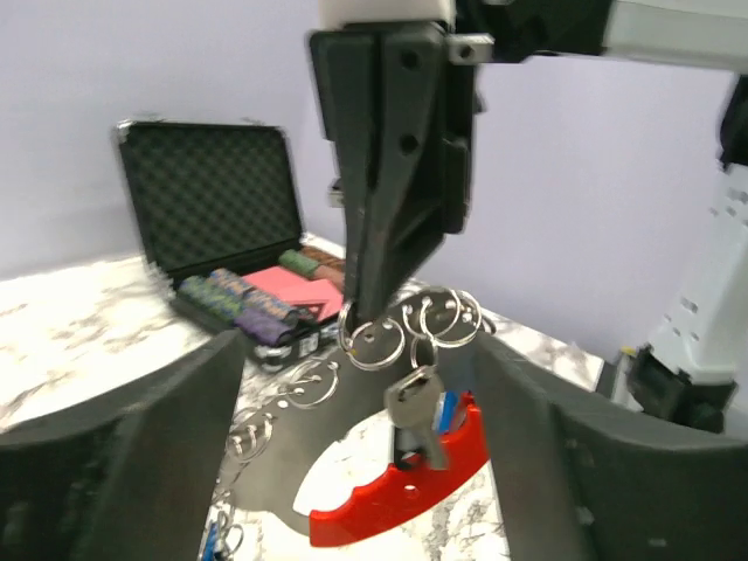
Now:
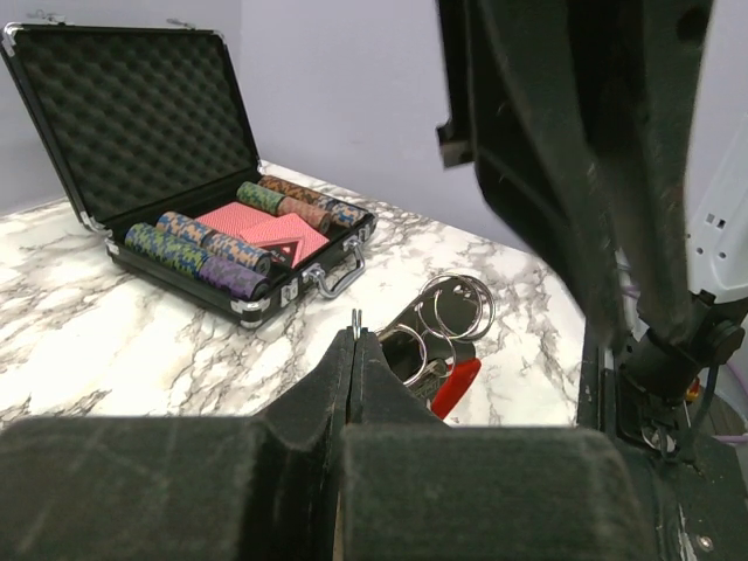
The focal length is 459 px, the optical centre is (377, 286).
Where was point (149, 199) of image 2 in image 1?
[205, 257]
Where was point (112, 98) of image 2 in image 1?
[189, 176]
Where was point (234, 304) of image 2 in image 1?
[258, 349]
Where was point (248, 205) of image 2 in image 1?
[288, 269]
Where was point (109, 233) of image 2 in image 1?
[170, 281]
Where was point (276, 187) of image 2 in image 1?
[314, 256]
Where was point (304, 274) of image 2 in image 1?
[324, 330]
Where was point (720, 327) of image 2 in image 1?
[699, 409]
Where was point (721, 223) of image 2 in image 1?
[694, 308]
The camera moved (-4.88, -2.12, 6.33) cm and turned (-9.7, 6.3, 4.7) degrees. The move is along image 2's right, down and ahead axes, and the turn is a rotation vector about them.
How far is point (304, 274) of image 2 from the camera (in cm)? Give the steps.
Match in image 1: (324, 330)
Lens distortion: small
Corrected for the turn = (324, 330) rotated by (9.7, -6.3, -4.7) degrees = (273, 259)
Shift in x = 273 - 304 = -31 px
Pixels from centre = 273 - 377 = -104 px
Depth = (focal length * move right - pixels from centre * move ahead) / shift = (459 * (-4.88) - (-104) * 6.33) / (-31) = (-2239.92 - (-658.32)) / (-31) = -1581.6 / (-31) = 51.0 cm
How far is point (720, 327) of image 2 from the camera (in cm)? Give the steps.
Match in image 1: (699, 409)
Lens distortion: small
Corrected for the turn = (699, 409) rotated by (9.7, -6.3, -4.7) degrees = (627, 301)
Shift in x = 627 - 720 = -93 px
Pixels from centre = 627 - 377 = 250 px
Depth = (focal length * move right - pixels from centre * move ahead) / shift = (459 * (-4.88) - 250 * 6.33) / (-93) = (-2239.92 - 1582.5) / (-93) = -3822.42 / (-93) = 41.1 cm
